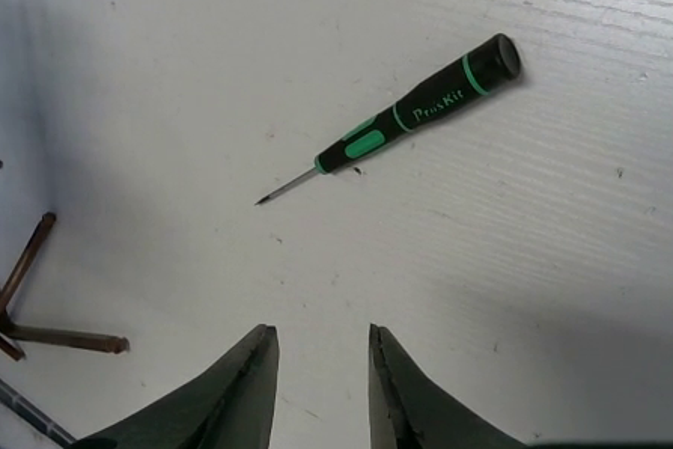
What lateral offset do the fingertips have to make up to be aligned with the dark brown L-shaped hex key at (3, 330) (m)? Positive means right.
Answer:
-0.283
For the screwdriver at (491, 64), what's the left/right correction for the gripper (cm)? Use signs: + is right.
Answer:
5.6
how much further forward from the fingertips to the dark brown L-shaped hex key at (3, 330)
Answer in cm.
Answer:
18.9
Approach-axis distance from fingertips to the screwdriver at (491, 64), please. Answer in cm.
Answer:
10.4
